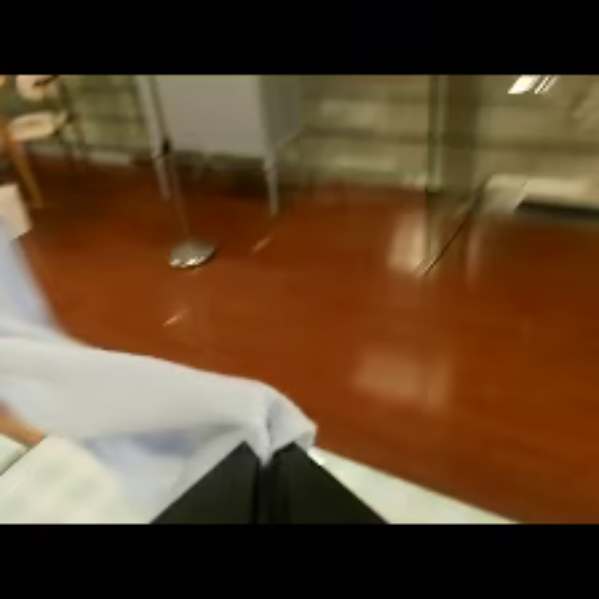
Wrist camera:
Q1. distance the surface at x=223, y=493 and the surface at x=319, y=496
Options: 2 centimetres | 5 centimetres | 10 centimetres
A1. 2 centimetres

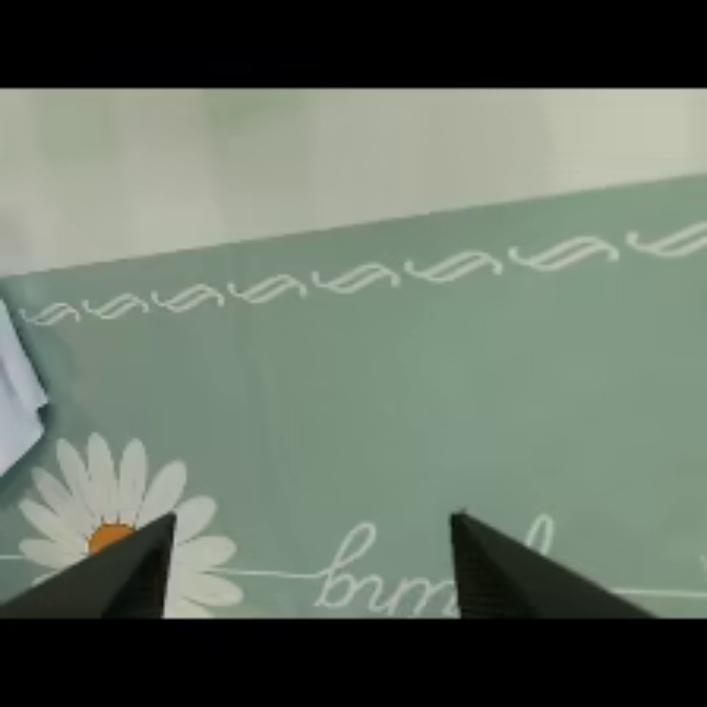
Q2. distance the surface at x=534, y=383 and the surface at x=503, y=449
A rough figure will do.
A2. 3 centimetres

